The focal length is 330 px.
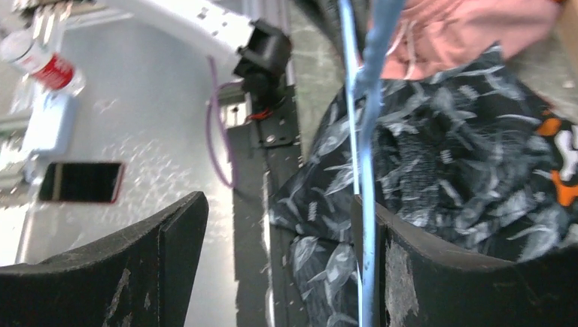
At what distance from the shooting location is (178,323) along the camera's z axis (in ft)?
0.371

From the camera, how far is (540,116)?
358 millimetres

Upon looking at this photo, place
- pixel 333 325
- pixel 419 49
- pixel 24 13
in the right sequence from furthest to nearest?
pixel 24 13 → pixel 419 49 → pixel 333 325

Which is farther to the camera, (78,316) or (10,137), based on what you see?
(10,137)

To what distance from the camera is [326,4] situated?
153mm

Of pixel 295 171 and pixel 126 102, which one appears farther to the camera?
pixel 126 102

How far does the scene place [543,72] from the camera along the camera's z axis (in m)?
0.523

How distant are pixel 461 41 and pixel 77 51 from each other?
2.445 ft

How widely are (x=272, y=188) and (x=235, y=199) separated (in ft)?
0.207

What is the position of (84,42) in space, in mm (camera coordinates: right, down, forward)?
(-443, -263, 701)

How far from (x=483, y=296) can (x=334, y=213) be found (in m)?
0.416

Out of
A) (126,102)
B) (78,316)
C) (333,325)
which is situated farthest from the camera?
(126,102)

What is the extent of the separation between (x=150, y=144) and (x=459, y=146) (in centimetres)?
49.3

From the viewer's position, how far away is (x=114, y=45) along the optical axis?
684mm

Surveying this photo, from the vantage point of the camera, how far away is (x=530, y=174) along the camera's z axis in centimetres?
36.0

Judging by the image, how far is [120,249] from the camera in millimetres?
81

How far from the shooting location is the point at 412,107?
0.441 metres

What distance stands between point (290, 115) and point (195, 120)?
0.569ft

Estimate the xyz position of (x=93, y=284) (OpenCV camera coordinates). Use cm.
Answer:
(-3.9, 2.4, 6.5)

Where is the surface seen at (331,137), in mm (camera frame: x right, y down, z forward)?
(62, -38, 474)

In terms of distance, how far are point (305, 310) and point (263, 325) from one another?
61 millimetres

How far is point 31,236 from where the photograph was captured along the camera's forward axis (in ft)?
1.839

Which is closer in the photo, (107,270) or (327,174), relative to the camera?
(107,270)
